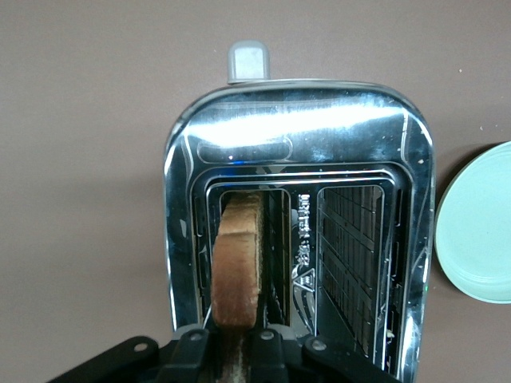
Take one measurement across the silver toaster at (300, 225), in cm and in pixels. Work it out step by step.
Physical size ≈ 14.6 cm
Opposite edges: (166, 215), (431, 236)
Apparent size = √((431 - 166)² + (236 - 215)²) = 266 px
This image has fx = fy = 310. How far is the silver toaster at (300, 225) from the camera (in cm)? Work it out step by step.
Depth = focal length · physical size / apparent size = 310 · 14.6 / 266 = 17.0 cm
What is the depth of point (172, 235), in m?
0.163
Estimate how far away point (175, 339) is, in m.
0.124
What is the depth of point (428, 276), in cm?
18.0
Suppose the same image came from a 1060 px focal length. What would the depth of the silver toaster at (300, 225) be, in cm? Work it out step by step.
Depth = focal length · physical size / apparent size = 1060 · 14.6 / 266 = 58.2 cm
